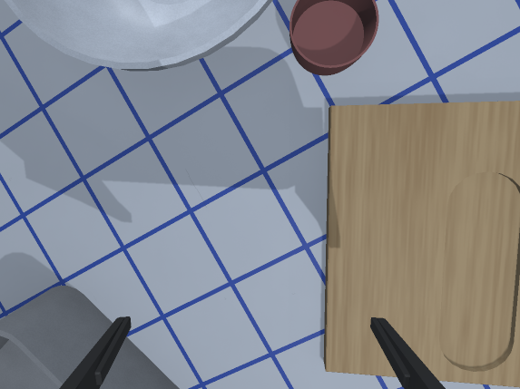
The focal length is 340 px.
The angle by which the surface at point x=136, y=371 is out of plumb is 0 degrees.
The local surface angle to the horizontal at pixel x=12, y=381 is 0 degrees.
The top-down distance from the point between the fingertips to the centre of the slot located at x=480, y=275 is 4.9 in.
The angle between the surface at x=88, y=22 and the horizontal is 48 degrees.
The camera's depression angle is 81 degrees.
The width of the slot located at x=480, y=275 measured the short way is 1.5 in.
